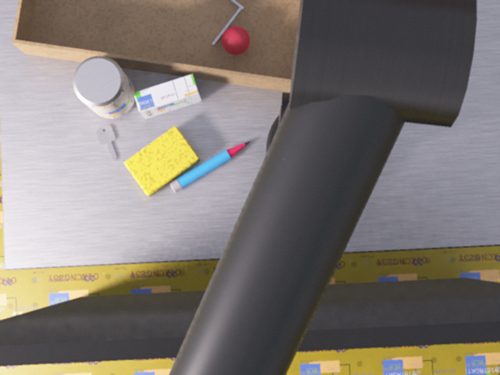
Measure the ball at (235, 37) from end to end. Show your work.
Real size ≈ 3.8 cm
Endpoints: (235, 26), (235, 54)
Size in pixels = 54 − 26 = 28 px
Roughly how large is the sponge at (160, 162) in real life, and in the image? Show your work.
Real size ≈ 8.8 cm
Endpoints: (136, 180), (188, 142)
Size in pixels = √((188 − 136)² + (180 − 142)²) = 64 px
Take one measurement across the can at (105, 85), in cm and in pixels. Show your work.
Real size ≈ 6.3 cm
Endpoints: (86, 105), (121, 70)
Size in pixels = √((121 − 86)² + (105 − 70)²) = 49 px
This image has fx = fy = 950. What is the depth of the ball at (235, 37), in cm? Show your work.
Distance from the camera = focal length × real size ÷ size in pixels = 950 × 3.8 ÷ 28 = 128.9 cm
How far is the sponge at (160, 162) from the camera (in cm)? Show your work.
Distance from the camera = focal length × real size ÷ size in pixels = 950 × 8.8 ÷ 64 = 130.6 cm
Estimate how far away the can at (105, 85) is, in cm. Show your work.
Distance from the camera = focal length × real size ÷ size in pixels = 950 × 6.3 ÷ 49 = 122.1 cm
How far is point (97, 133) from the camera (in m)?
1.33
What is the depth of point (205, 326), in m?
0.71
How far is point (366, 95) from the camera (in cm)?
65.9
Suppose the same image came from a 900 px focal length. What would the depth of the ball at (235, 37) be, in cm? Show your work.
Distance from the camera = focal length × real size ÷ size in pixels = 900 × 3.8 ÷ 28 = 122.1 cm
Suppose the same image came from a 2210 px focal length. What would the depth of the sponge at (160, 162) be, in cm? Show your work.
Distance from the camera = focal length × real size ÷ size in pixels = 2210 × 8.8 ÷ 64 = 303.9 cm
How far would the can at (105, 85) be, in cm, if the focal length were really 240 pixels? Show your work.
Distance from the camera = focal length × real size ÷ size in pixels = 240 × 6.3 ÷ 49 = 30.9 cm
